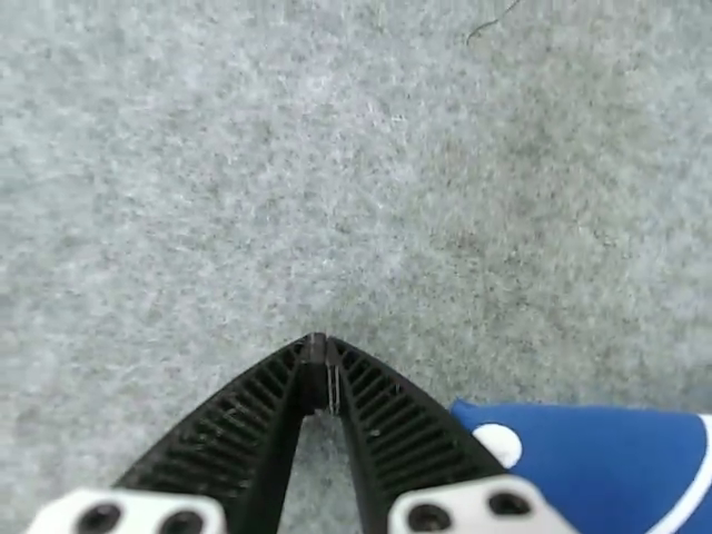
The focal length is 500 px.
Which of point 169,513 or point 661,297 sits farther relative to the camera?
point 661,297

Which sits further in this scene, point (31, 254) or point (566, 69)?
point (566, 69)

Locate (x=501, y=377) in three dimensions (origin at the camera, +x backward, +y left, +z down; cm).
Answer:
(-13.4, -4.1, 3.1)

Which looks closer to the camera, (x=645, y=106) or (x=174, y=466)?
(x=174, y=466)

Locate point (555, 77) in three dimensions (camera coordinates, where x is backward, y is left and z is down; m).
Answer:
(-0.152, -0.063, -0.055)

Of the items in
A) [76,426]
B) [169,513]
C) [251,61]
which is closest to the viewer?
[169,513]

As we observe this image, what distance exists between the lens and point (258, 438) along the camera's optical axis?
9.1 centimetres

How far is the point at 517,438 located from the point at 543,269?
4.9cm

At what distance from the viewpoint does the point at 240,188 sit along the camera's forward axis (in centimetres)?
13.6

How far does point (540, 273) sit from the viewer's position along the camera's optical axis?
0.141 meters

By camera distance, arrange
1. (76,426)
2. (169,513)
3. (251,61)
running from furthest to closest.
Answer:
(251,61), (76,426), (169,513)

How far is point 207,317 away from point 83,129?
0.060 m

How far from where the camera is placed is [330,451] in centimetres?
12.7

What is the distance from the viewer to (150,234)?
13.1 centimetres

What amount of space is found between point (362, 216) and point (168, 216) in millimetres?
51

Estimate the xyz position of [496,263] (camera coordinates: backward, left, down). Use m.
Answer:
(-0.140, -0.042, 0.000)

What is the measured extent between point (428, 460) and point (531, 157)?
97mm

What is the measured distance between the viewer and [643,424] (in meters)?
0.110

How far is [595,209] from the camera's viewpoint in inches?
5.74

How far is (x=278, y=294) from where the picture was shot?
13.2cm

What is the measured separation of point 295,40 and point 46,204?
0.264 feet

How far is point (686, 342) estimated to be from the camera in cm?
14.2

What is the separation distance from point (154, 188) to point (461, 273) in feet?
0.279
